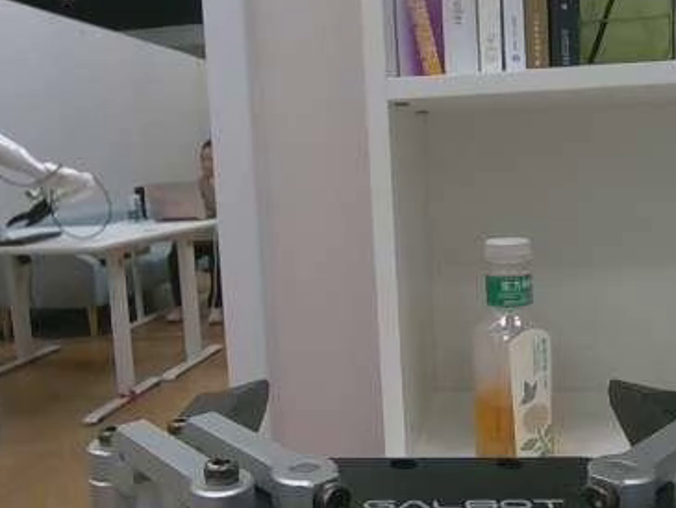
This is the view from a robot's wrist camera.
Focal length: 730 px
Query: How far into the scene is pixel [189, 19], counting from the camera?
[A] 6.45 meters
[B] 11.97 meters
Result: [A]
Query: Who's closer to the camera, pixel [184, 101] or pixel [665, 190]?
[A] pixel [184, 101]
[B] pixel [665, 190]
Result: [B]
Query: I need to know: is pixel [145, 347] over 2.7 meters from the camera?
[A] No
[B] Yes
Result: [B]
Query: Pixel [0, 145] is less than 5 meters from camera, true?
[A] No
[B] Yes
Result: [B]
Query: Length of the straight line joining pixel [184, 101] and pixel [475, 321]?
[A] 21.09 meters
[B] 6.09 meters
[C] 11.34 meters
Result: [B]
